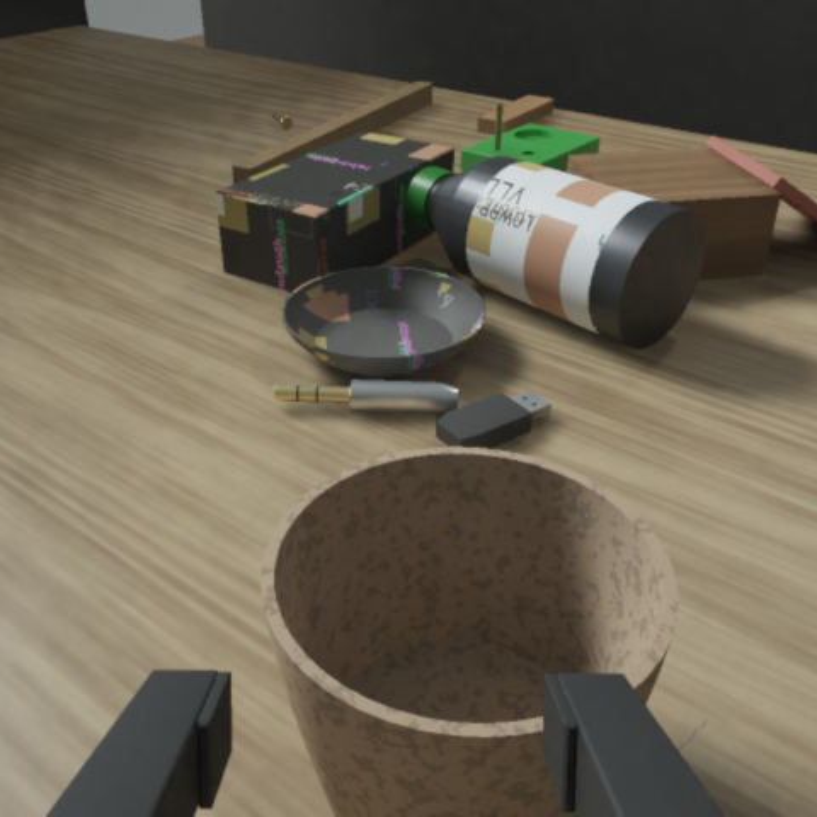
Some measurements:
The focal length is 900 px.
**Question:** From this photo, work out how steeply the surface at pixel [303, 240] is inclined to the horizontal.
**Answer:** 90 degrees.

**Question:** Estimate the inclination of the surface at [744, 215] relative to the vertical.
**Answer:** 0 degrees.

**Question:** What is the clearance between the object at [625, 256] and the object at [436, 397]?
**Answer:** 7.0cm.

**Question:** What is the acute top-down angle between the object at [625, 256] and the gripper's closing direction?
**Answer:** 48 degrees.

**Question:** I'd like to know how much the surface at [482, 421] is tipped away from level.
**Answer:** 1 degree.

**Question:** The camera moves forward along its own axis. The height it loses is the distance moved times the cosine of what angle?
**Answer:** 58 degrees.

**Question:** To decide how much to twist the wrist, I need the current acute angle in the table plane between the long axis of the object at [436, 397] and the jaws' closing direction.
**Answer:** 4 degrees.

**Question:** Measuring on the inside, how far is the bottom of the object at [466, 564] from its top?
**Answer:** 5.4cm.

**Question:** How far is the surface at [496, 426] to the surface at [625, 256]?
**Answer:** 9.0cm.

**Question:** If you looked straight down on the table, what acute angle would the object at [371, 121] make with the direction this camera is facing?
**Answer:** 27 degrees.

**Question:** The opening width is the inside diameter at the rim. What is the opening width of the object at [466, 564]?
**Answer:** 7.7cm.

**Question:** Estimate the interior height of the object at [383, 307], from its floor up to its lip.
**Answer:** 1.5cm.

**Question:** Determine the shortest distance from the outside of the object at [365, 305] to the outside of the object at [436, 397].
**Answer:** 0.7cm.

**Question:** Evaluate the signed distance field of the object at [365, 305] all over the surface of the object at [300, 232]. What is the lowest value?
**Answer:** 0.8cm.

